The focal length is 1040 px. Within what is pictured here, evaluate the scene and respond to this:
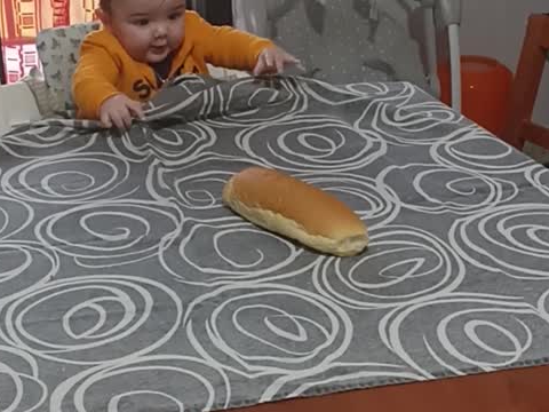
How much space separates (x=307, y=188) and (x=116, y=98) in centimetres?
45

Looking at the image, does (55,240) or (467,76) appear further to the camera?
(467,76)

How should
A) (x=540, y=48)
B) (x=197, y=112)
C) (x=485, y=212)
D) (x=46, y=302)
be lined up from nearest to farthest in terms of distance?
(x=46, y=302)
(x=485, y=212)
(x=197, y=112)
(x=540, y=48)

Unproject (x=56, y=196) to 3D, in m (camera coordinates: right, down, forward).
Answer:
(-0.29, -0.01, 1.35)

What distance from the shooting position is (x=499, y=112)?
244 cm

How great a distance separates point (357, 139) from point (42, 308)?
0.63 metres

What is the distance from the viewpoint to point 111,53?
5.57 feet

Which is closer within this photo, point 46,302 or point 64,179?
point 46,302

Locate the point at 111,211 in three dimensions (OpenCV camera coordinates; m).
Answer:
(-0.21, 0.01, 1.32)

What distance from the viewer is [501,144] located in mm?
1521

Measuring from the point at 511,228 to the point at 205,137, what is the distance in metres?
0.50

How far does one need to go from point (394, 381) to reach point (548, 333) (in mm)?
181

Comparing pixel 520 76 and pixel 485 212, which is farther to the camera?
pixel 520 76

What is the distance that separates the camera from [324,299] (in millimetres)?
1101

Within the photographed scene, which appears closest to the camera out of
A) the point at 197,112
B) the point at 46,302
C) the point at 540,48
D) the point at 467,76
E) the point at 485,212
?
the point at 46,302

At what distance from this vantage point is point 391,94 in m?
1.72

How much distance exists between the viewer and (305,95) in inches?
66.3

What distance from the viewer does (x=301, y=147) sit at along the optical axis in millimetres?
1529

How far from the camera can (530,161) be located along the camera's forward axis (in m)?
1.46

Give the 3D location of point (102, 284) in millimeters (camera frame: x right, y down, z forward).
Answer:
(-187, 85, 1124)

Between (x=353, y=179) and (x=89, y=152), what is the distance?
39cm

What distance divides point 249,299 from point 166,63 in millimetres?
762

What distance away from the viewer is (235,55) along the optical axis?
1765 millimetres
